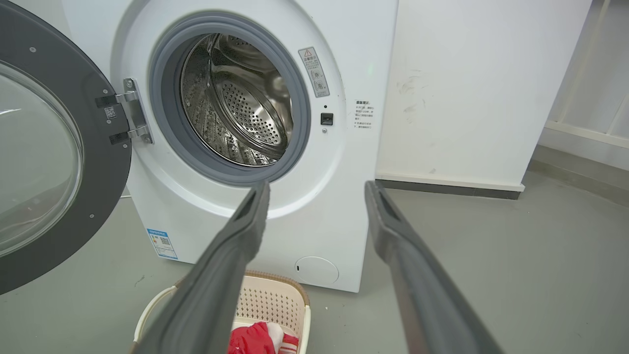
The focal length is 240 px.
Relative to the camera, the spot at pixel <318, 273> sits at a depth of 24.7 inches.
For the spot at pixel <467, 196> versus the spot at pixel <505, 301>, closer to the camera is the spot at pixel <505, 301>.
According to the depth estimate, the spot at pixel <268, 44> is 16.0 inches from the camera.
